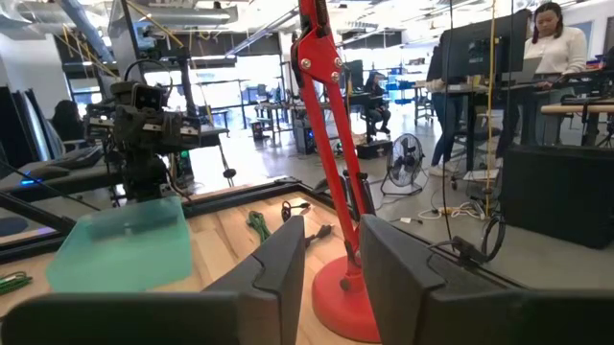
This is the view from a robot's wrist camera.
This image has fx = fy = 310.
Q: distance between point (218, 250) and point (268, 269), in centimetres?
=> Straight line: 52.7cm.
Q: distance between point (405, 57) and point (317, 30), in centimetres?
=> Straight line: 554.7cm.
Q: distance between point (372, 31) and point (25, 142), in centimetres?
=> Straight line: 563.4cm.
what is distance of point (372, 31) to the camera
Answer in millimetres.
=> The camera is 5236mm from point (372, 31).
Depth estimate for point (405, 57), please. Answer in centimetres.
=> I'd say 523.0cm.
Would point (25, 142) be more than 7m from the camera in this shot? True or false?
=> false
